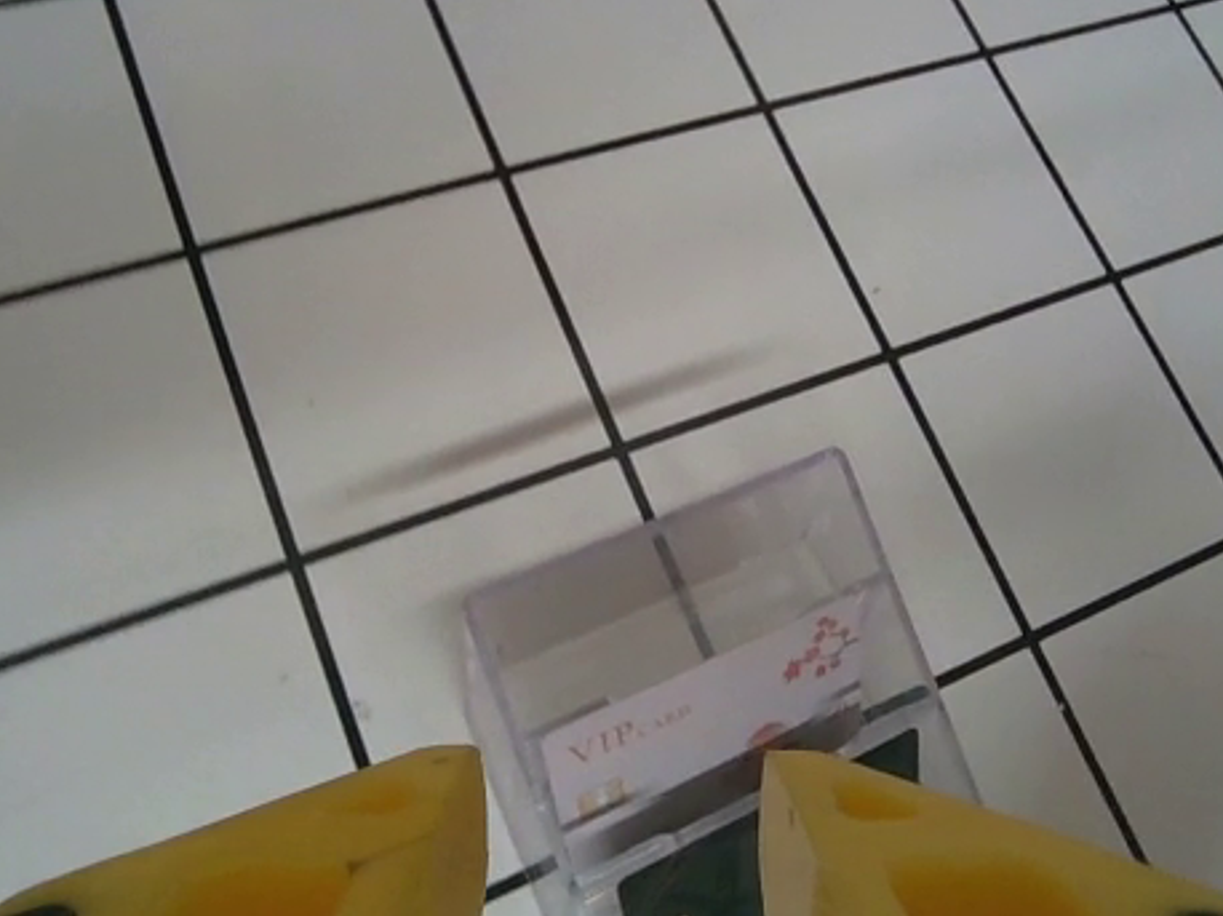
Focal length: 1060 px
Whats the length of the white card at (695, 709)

about 0.085 meters

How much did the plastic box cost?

The photo doesn't show what the box cost, so I can't tell.

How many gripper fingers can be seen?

Two fingers.

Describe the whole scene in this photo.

A clear plastic box sits on a white tiled surface with black grid lines. Inside it is a white card with the words "VIP CARD" and a red floral design, and there is something dark green towards the bottom. The yellow fingers of a gripper reach in from the bottom edge of the photo.

